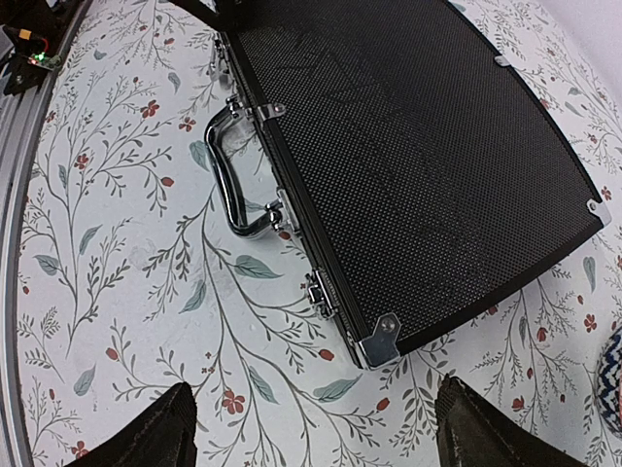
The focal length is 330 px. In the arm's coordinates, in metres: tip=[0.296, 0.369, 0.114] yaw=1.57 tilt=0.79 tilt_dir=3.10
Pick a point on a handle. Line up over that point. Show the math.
Handle: pixel (227, 182)
Where the gripper would land: (309, 375)
Gap right in the image ~ -0.055 m
Gap up in the image ~ 0.129 m
Image right, in the arm's axes = (cos(yaw), sin(yaw)) = (cos(1.57), sin(1.57)) = (0.001, 1.000)
Image up, in the arm's axes = (-sin(yaw), cos(yaw)) = (-1.000, 0.001)
Move = gap right * image right + gap up * image up = -0.055 * (0.001, 1.000) + 0.129 * (-1.000, 0.001) = (-0.129, -0.055) m
New position = tip + move = (0.296, 0.369) + (-0.129, -0.055) = (0.167, 0.314) m
Length of the move = sqrt((-0.129)**2 + (-0.055)**2) = 0.140 m
Lined up before moving (within 0.02 m)? 0.140 >= 0.02, so no
